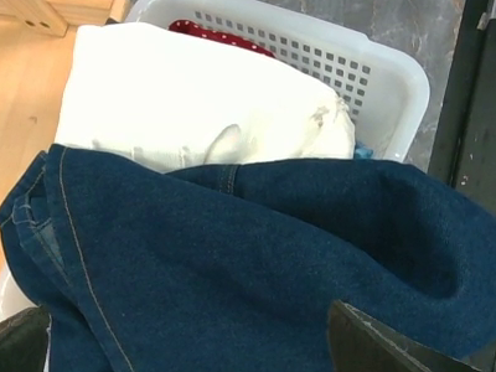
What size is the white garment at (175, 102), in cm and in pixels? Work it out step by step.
Actual span ~ 23.1 cm
Edge pixels: (70, 75), (353, 149)
Apparent span = sqrt((353 - 70)**2 + (149 - 75)**2) = 293 px
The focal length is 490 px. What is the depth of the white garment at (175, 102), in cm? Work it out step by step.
Distance from the camera = focal length * actual span / apparent span = 490 * 23.1 / 293 = 38.6 cm
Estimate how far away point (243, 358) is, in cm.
32.7
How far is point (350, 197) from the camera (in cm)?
30.5
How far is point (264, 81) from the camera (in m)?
0.377
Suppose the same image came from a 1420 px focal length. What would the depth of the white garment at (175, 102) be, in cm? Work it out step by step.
Distance from the camera = focal length * actual span / apparent span = 1420 * 23.1 / 293 = 112.0 cm
